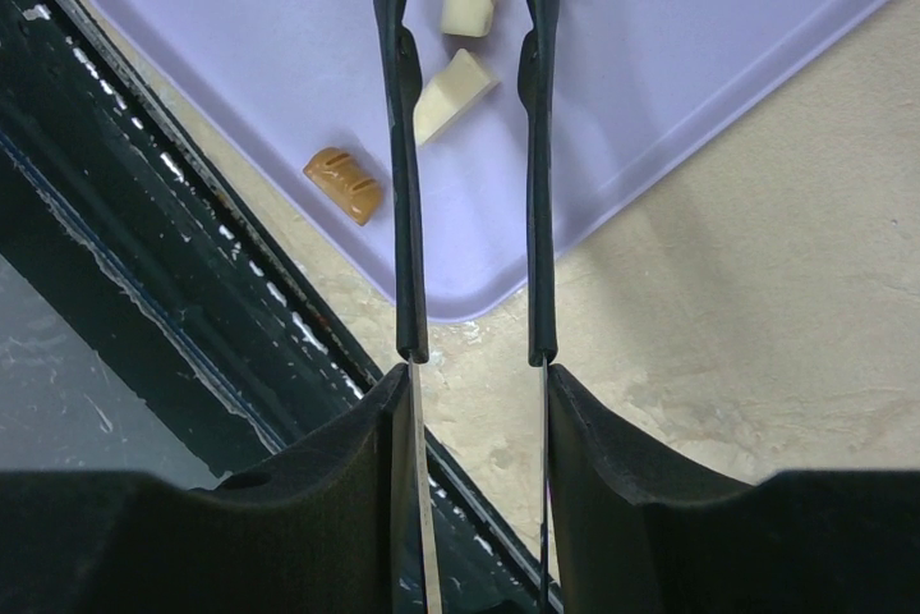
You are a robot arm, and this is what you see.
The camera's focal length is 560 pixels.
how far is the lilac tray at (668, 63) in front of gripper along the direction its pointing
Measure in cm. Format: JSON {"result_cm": 11.4}
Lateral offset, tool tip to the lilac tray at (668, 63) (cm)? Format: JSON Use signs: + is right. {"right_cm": 6.8}
